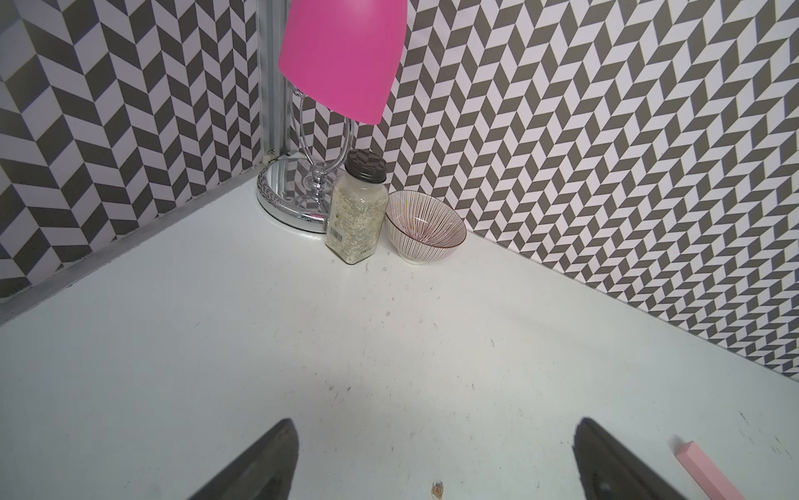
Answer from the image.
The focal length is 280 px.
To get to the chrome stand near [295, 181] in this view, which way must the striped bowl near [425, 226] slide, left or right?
left
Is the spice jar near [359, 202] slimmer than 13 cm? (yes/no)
yes
